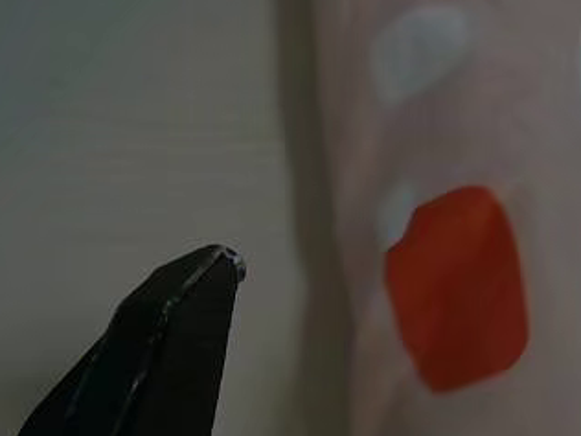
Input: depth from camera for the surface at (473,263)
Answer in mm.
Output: approx. 217 millimetres
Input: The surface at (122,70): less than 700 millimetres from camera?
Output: yes
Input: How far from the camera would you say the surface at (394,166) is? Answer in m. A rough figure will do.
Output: approx. 0.25 metres
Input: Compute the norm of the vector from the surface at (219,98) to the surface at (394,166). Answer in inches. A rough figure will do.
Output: approx. 7 inches
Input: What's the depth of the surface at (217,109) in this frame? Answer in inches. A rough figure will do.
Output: approx. 16 inches
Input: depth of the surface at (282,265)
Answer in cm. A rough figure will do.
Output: approx. 35 centimetres
